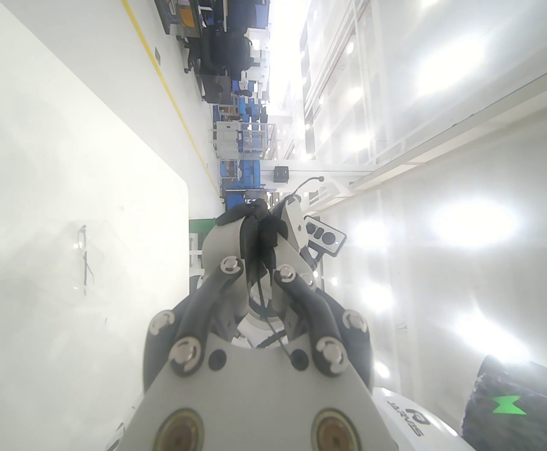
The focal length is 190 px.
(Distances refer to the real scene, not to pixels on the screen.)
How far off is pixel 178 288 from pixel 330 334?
738mm

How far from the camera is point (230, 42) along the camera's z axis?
2762mm

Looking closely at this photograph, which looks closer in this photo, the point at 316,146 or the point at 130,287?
the point at 130,287

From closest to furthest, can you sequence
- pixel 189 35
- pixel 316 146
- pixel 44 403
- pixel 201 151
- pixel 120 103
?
pixel 44 403, pixel 120 103, pixel 189 35, pixel 201 151, pixel 316 146

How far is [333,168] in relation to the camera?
4.86 m

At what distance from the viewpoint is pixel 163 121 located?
7.014ft

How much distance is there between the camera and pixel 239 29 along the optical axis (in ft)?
8.69

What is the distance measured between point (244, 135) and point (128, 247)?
5.26 meters

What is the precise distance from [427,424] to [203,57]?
3954mm

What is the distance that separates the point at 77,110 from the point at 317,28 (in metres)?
7.08

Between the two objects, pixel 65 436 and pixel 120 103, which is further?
pixel 120 103

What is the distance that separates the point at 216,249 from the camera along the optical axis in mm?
132

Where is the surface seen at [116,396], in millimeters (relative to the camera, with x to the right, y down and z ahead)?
(-269, 317, 349)

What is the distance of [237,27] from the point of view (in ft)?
8.62

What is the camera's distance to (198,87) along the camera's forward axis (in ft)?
12.07

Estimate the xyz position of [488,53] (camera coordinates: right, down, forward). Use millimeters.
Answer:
(3068, -2325, 2592)

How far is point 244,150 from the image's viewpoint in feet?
17.00

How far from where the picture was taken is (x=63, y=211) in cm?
26.2

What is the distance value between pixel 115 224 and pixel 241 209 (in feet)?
1.15

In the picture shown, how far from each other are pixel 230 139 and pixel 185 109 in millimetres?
2245

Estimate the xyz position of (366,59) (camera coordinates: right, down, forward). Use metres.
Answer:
(2.286, -3.653, 4.238)

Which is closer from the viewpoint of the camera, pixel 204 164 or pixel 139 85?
pixel 139 85

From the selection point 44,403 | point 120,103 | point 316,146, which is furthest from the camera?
point 316,146
